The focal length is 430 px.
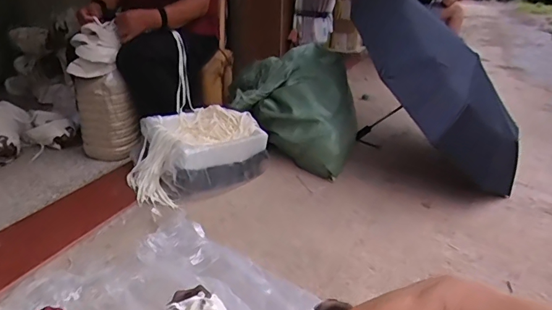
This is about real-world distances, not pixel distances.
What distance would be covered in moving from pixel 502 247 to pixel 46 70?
209.2 centimetres

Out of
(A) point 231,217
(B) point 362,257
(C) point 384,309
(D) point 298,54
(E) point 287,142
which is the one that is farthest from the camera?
(D) point 298,54

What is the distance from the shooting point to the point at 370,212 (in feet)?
4.59

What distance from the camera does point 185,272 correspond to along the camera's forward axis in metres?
1.02

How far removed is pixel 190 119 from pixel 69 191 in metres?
0.43

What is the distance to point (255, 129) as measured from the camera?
4.828 ft

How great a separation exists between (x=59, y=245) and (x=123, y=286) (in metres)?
0.26

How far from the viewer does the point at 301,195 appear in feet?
4.69

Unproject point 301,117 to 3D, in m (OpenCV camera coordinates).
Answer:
(0.089, -0.128, 1.480)

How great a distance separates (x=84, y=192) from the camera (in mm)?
1313

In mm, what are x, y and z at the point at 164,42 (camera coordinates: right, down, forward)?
(-371, -374, 1440)

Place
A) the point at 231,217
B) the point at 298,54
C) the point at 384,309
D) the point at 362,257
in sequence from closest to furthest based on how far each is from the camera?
the point at 384,309 → the point at 362,257 → the point at 231,217 → the point at 298,54

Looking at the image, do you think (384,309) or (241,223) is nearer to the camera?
(384,309)

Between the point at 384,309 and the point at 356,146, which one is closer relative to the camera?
the point at 384,309

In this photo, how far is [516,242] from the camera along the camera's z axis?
1350mm

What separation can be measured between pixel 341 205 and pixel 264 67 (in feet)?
1.95

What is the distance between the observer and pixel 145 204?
4.148ft

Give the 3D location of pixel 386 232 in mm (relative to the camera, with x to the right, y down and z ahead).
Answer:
(338, 237, 1321)

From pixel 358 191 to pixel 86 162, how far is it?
3.056 ft

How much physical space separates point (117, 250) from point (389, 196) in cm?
91.1

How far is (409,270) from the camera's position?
1.20 m

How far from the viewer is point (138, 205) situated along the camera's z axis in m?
1.25

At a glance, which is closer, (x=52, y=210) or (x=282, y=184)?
(x=52, y=210)
